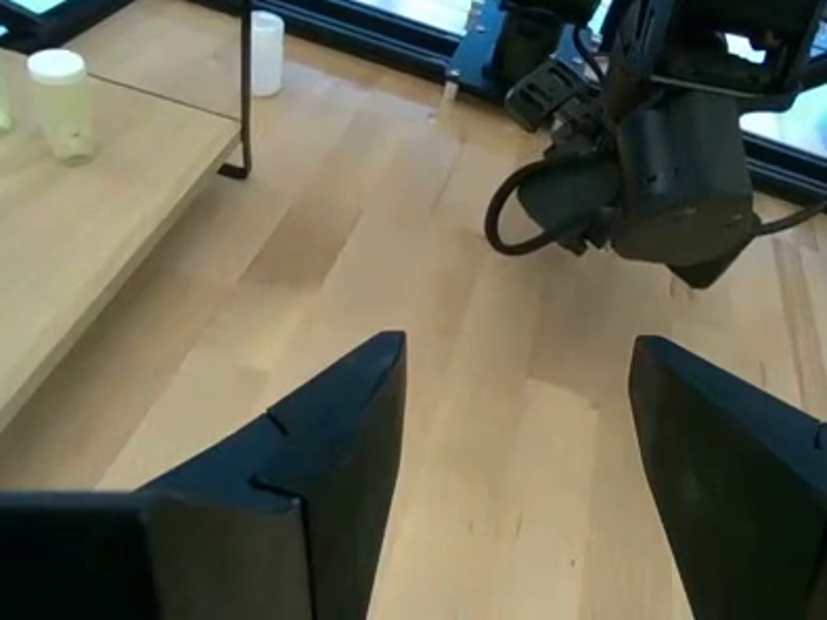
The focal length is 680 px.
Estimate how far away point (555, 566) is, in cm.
33.8
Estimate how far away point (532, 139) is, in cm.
61.9
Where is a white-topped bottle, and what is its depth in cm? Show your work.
Location: (57, 65)
Edge pixels: (54, 51), (72, 163)
Apparent size = √((72 - 54)² + (163 - 51)²) = 113 px
Real size ≈ 6.5 cm
Depth = focal length · real size / apparent size = 680 · 6.5 / 113 = 39.1 cm
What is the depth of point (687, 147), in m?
0.293
